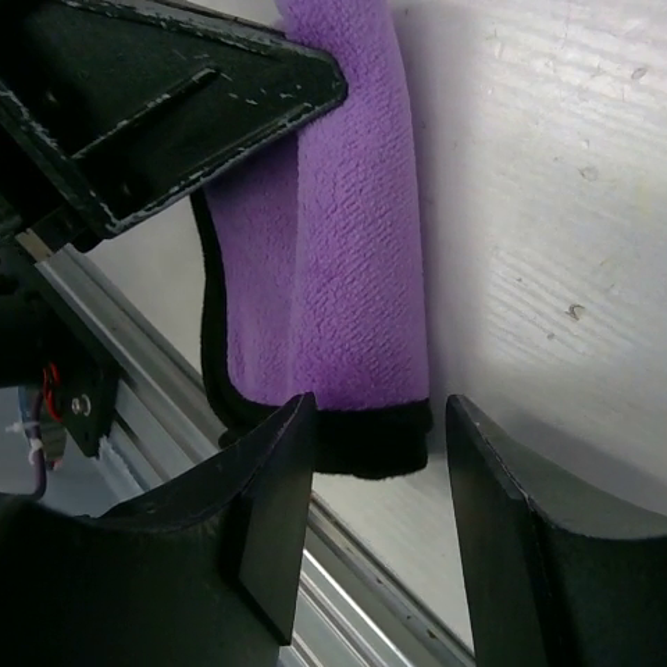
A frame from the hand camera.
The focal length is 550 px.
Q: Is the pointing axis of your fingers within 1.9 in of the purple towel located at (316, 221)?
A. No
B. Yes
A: B.
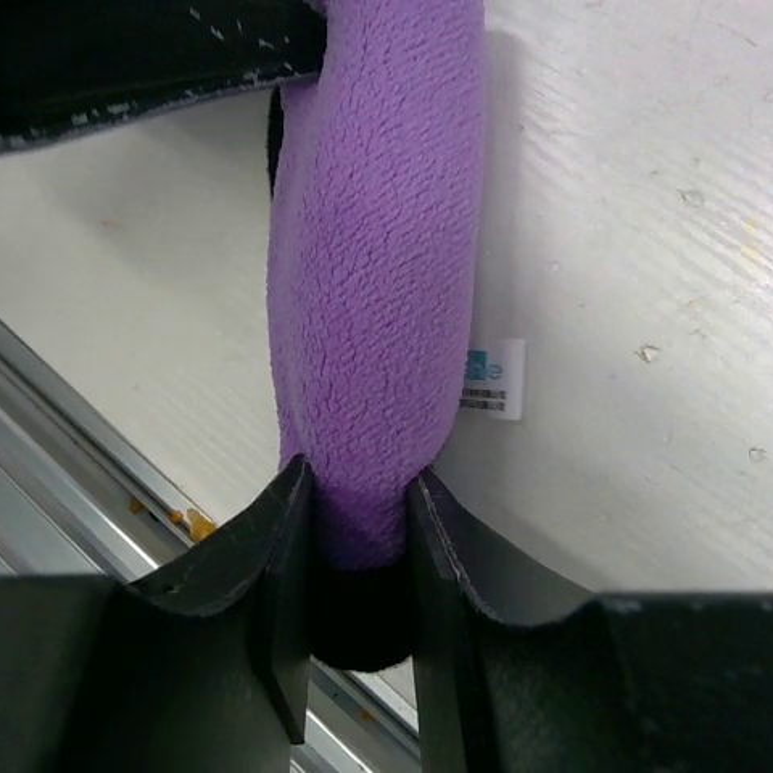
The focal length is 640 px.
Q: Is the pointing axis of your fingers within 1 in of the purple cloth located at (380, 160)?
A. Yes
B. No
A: B.
